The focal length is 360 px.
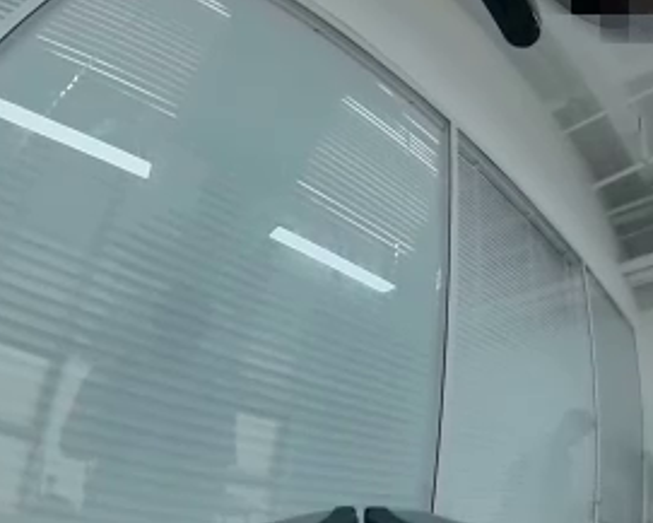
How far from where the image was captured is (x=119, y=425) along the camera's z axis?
0.414 m

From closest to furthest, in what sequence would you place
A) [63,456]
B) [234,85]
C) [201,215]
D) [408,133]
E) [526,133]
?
[63,456]
[201,215]
[234,85]
[408,133]
[526,133]

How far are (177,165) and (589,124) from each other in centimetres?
243.5

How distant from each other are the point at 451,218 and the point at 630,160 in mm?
2039

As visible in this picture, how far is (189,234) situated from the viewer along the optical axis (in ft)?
1.839

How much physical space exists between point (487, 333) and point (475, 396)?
18.5 cm

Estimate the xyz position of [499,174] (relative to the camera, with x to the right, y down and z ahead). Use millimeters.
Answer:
(618, -331, 1246)

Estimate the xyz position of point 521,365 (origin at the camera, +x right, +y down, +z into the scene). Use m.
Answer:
(0.573, 0.289, 0.945)

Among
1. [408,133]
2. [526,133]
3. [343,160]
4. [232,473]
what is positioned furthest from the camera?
[526,133]

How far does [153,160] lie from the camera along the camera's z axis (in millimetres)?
568

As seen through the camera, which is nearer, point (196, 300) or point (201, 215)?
point (196, 300)

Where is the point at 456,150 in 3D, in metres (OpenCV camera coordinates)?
(0.396, -0.354, 1.095)

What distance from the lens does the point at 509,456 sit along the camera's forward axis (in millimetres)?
783

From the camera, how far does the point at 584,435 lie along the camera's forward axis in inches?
42.38

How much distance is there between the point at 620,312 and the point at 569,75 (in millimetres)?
1426

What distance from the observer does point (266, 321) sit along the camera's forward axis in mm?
580

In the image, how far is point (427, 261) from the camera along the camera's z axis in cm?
84.9

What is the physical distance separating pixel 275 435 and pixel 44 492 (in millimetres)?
333

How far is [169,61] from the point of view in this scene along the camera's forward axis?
2.124ft

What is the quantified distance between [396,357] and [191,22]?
32.07 inches

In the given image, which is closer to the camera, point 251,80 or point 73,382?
point 73,382

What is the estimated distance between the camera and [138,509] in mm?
383
